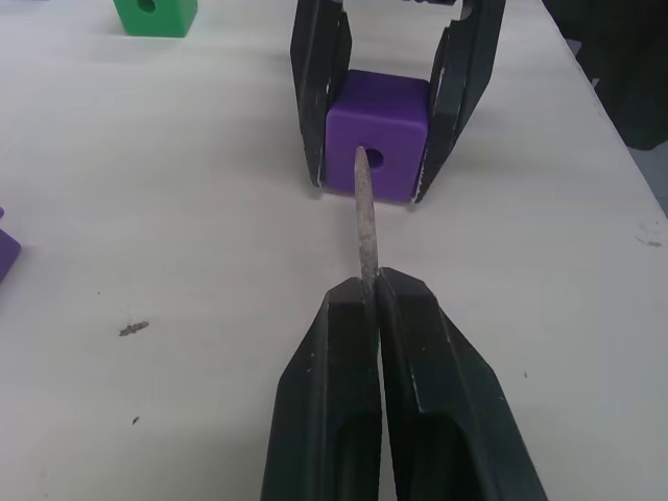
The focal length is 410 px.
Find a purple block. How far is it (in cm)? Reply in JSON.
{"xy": [379, 110], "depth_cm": 12.0}
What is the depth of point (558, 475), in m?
0.094
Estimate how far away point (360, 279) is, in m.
0.097
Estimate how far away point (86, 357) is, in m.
0.106
